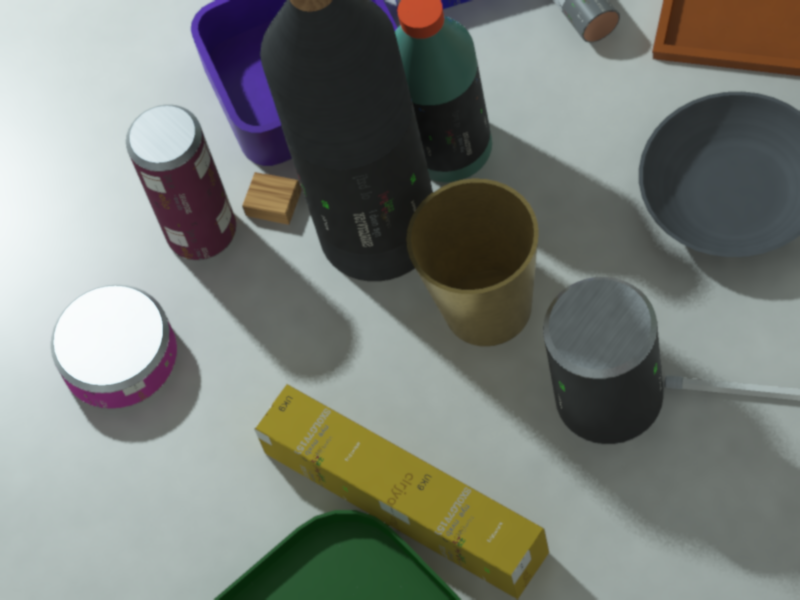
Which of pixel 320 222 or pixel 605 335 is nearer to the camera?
pixel 605 335

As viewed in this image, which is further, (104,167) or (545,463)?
(104,167)

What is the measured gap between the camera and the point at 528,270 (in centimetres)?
166.0

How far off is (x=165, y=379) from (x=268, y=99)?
0.240 meters

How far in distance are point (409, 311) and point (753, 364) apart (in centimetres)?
24.4

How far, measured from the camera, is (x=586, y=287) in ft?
5.338

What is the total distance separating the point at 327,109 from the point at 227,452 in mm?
282

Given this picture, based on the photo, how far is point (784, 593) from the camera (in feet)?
5.335

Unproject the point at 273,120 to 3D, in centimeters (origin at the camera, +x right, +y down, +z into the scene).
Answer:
(-9.4, -13.3, 185.0)

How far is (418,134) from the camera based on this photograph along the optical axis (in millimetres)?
1686

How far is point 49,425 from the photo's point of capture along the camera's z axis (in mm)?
1757

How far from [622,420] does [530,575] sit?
0.392 ft

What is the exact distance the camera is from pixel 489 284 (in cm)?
175.9

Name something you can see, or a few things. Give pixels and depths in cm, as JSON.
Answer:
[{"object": "cup", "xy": [475, 255], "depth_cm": 175.0}, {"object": "can", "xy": [604, 360], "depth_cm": 160.0}]

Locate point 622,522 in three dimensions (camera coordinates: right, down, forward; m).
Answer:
(0.148, 0.148, 1.665)

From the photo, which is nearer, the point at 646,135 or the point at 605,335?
the point at 605,335

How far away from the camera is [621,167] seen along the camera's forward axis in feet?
5.887

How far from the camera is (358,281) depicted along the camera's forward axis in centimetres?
177.9
